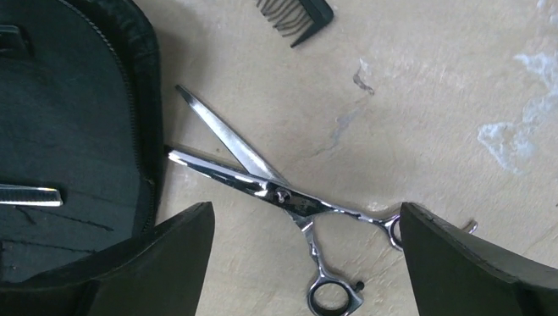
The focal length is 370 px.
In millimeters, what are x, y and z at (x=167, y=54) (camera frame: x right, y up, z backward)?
(-51, 48, -173)

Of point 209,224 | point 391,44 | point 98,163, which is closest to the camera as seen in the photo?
point 209,224

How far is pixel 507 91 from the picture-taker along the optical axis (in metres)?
0.16

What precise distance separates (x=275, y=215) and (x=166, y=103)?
0.08 metres

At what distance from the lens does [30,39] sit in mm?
154

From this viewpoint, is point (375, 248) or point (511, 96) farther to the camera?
point (375, 248)

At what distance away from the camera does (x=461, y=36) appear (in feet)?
0.52

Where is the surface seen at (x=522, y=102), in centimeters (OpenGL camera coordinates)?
(11.5, 2.6, -16.3)

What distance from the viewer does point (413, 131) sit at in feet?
0.56

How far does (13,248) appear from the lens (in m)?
0.20

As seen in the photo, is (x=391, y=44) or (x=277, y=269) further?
(x=277, y=269)

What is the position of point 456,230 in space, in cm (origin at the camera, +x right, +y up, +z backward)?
(5.3, -2.2, -10.6)

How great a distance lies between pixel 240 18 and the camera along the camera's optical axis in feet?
0.54

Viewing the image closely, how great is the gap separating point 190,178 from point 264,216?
42 mm

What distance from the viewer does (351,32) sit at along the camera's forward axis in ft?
0.53

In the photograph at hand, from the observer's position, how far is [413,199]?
181 millimetres

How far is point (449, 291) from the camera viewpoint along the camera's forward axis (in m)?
0.10

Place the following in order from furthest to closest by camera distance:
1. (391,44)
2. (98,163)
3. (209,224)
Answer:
(98,163) → (391,44) → (209,224)

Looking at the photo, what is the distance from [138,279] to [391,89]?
0.432ft

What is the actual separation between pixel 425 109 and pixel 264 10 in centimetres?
8.7

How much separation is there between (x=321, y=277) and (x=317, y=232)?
0.084 ft

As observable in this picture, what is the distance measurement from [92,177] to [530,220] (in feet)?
0.72
